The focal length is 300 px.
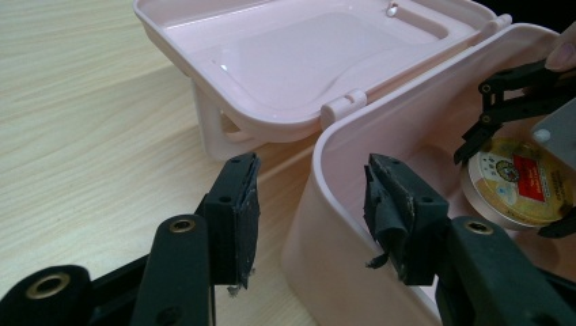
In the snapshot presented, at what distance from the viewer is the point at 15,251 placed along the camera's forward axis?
0.619 feet

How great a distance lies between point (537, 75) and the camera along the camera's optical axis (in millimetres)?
174

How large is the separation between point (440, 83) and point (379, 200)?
0.122 metres

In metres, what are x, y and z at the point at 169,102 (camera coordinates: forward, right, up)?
(0.277, -0.112, 0.057)

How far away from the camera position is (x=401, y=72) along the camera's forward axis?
0.556 feet

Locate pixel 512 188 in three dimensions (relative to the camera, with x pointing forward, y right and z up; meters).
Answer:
(0.213, 0.164, -0.018)

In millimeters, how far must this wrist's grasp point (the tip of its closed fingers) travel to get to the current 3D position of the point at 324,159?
21

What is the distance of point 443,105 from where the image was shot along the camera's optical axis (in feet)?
0.701

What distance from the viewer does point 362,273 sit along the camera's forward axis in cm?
11.5

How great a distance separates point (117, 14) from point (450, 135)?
0.384 metres

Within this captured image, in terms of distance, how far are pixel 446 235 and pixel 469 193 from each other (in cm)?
17.9

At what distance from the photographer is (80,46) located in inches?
11.84

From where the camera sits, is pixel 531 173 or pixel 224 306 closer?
pixel 224 306

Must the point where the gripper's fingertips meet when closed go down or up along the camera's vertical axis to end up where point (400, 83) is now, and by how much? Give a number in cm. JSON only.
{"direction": "up", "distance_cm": 5.5}

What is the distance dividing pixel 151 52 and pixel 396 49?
24.7 cm

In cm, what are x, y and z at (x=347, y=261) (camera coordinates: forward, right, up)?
(11.9, 2.4, -4.0)

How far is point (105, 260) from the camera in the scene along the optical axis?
19.4cm

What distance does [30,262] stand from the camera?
187 mm

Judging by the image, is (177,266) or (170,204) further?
(170,204)

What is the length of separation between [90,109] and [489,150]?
0.334 metres

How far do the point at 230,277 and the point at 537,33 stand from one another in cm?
24.8

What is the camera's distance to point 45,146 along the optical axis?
233 millimetres

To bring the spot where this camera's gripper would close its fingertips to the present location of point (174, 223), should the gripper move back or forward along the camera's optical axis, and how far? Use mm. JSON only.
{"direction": "back", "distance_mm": 43}

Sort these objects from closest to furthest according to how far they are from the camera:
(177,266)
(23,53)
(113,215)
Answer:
(177,266)
(113,215)
(23,53)

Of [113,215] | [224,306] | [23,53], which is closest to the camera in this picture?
[224,306]

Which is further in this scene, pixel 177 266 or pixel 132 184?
pixel 132 184

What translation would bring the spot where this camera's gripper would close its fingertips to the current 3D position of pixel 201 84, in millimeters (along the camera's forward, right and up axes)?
(42, -55, 49)
